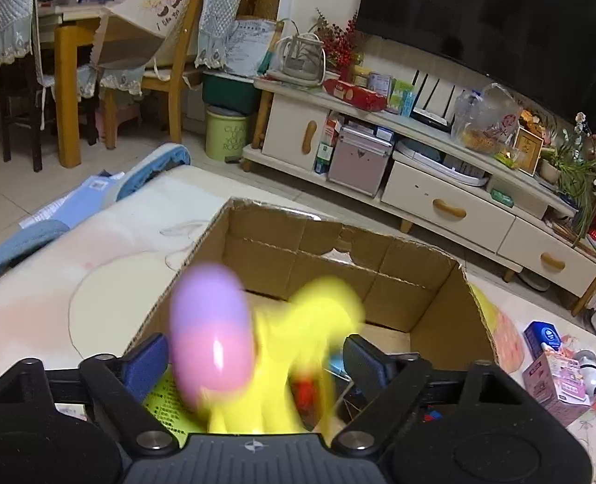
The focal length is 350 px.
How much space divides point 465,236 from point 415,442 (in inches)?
48.88

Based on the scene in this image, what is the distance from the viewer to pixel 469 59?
3.496ft

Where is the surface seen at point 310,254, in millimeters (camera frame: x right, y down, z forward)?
(10, 10, 278)

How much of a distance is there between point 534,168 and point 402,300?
3.787 ft

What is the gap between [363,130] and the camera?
3.729ft

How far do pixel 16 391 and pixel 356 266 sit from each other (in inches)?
9.66

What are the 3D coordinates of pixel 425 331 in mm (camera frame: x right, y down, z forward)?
(109, 73, 273)

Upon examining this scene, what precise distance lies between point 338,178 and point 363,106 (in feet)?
0.900

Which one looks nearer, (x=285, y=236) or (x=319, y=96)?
(x=285, y=236)

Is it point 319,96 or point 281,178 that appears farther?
point 281,178

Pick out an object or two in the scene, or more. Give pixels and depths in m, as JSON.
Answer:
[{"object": "open brown cardboard box", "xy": [429, 287], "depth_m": 0.274}]

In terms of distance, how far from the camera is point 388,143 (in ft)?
3.645

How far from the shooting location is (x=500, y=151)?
105.5 cm

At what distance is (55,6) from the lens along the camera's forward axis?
2.626 ft

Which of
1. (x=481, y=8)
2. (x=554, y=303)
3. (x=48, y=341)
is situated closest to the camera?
(x=48, y=341)

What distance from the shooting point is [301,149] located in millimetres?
1257

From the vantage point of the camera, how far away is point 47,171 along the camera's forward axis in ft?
3.833

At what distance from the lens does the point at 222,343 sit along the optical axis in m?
0.117
